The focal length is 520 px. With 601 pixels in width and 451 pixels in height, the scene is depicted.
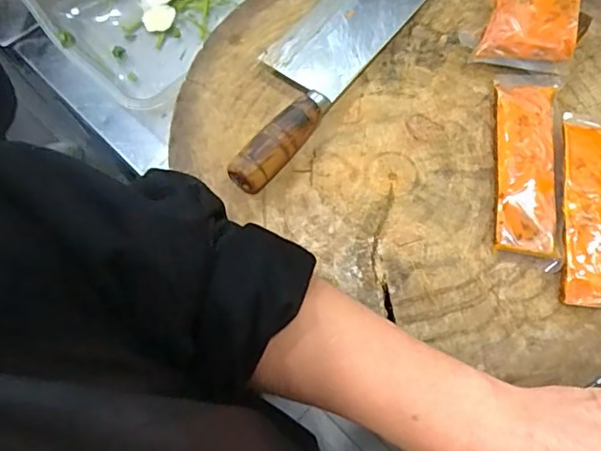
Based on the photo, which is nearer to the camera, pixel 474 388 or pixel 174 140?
pixel 474 388

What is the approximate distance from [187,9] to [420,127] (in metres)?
0.369

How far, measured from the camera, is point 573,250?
360 millimetres

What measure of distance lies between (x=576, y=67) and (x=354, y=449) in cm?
96.9

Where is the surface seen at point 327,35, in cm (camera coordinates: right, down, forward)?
(2.7, -17.7, 47.1)

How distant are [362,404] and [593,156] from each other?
0.888ft

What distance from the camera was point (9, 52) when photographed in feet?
2.221

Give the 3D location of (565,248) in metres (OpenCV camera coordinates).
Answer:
(0.193, 0.016, 0.363)

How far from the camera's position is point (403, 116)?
17.65 inches

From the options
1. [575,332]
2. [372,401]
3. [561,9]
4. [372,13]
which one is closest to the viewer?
[372,401]

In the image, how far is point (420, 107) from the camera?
1.478 ft

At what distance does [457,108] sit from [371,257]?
0.159 meters

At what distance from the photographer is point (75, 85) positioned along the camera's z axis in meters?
0.619

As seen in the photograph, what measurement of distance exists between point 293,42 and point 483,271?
0.869ft

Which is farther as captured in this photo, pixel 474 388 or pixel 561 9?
pixel 561 9

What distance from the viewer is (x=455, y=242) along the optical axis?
0.397 metres

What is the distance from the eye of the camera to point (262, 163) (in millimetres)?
411

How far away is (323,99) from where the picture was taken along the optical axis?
44.4 centimetres

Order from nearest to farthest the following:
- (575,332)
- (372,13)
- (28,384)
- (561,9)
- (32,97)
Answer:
(28,384) → (575,332) → (561,9) → (372,13) → (32,97)

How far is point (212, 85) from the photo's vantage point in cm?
47.8

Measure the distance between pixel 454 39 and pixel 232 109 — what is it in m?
0.220

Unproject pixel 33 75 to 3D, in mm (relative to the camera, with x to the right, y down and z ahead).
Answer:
(-321, -186, 662)

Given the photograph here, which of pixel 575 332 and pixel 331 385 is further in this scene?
pixel 575 332
